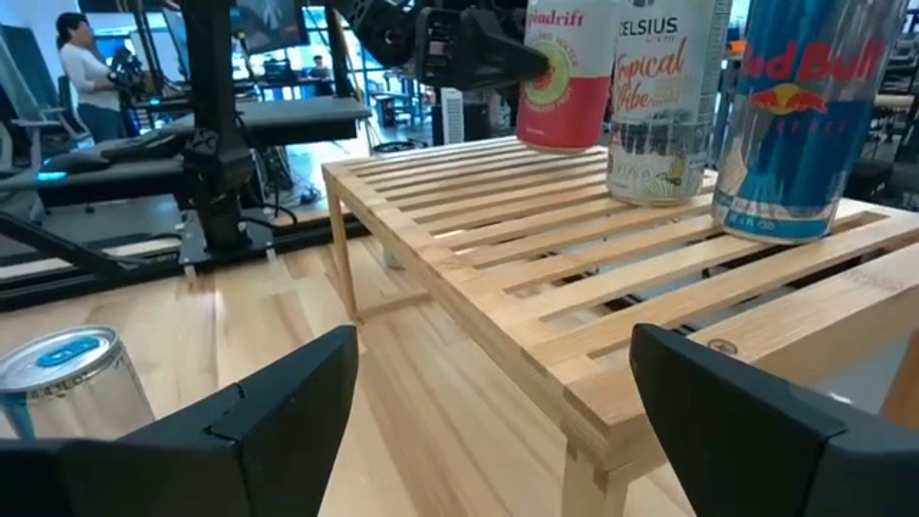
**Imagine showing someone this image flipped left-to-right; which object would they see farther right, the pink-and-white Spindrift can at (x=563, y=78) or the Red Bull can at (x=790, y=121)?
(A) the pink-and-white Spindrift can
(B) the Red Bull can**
(A) the pink-and-white Spindrift can

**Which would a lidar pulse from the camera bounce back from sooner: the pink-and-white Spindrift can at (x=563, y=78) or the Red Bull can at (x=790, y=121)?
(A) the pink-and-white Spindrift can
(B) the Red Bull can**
(B) the Red Bull can

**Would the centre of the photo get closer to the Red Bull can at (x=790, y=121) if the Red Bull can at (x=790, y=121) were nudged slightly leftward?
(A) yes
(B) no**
(A) yes

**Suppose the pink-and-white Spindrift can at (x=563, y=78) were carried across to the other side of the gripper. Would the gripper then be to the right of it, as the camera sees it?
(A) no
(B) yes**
(B) yes

